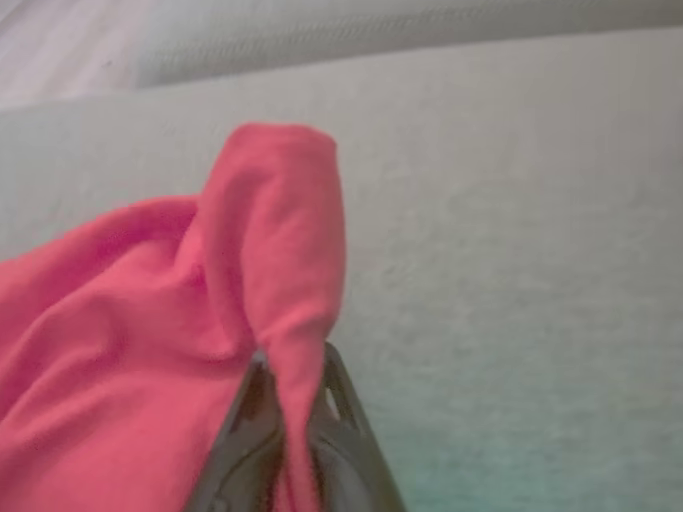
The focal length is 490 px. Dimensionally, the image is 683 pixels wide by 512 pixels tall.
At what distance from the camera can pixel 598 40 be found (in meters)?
0.291

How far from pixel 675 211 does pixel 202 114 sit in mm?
224

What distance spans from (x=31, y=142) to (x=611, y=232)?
0.300m

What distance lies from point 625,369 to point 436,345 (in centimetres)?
5.3

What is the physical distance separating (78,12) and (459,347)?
1820 millimetres

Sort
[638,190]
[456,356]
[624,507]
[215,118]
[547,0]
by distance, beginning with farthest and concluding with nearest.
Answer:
1. [547,0]
2. [215,118]
3. [638,190]
4. [456,356]
5. [624,507]

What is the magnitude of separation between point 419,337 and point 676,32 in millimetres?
265

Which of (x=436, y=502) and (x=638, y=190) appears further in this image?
(x=638, y=190)

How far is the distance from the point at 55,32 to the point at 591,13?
1.550 metres

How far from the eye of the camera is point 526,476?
0.129 metres

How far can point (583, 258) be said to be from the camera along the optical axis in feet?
0.575

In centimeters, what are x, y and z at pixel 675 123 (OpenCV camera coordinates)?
(13.8, -5.4, 22.5)

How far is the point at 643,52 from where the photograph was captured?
276mm

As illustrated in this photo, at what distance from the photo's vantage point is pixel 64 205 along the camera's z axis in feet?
0.751

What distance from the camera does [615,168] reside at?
207mm

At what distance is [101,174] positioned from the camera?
0.798 ft

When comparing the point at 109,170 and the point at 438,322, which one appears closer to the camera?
the point at 438,322

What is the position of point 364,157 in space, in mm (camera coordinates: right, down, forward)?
(10, -43, 227)

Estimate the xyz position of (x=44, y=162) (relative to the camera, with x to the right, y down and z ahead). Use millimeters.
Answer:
(-162, -52, 261)

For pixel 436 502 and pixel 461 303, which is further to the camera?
pixel 461 303

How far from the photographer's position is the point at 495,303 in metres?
0.165

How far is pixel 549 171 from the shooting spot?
20.9 cm

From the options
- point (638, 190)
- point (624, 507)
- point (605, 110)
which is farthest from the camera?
point (605, 110)
